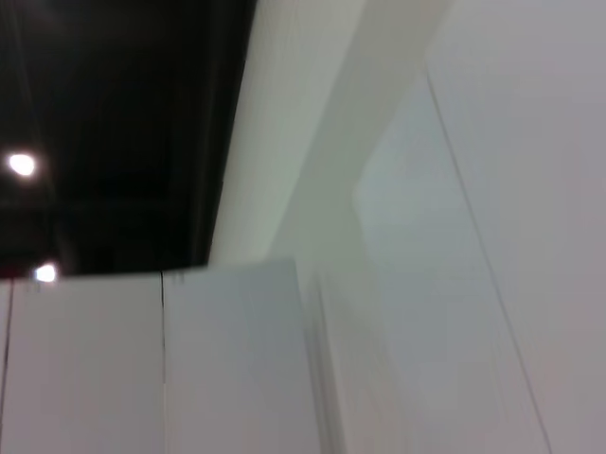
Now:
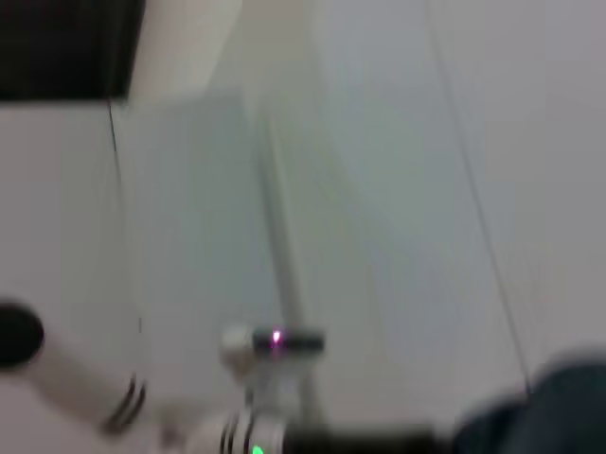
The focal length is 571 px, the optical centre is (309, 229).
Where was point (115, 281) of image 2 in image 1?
out of view
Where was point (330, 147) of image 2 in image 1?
[376, 322]
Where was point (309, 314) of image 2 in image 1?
out of view
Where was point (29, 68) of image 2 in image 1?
[122, 221]
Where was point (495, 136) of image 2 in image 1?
[561, 343]
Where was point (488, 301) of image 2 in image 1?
out of view
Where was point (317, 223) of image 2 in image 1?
[367, 410]
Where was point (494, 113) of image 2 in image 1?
[556, 312]
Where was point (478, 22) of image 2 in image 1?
[524, 197]
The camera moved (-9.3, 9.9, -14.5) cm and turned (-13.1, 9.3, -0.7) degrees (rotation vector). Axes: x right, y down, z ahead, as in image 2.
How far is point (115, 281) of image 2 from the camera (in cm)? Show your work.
In image 1: out of view, so can't triangulate
Depth by eye ≈ 144.6 cm
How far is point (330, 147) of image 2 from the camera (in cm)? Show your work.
In image 1: (376, 322)
Lens distortion: small
Without the rotation = (376, 322) rotated by (13.1, -9.3, 0.7) degrees = (282, 190)
Parallax in x = 282 - 330 = -48 px
Pixels from centre = 282 - 309 = -27 px
Depth = (focal length · move right - pixels from centre · move ahead) / parallax = (571 · (-9.3) - (-27) · (-14.5)) / (-48) = (-5310.3 - 391.5) / (-48) = -5701.8 / (-48) = 118.8 cm
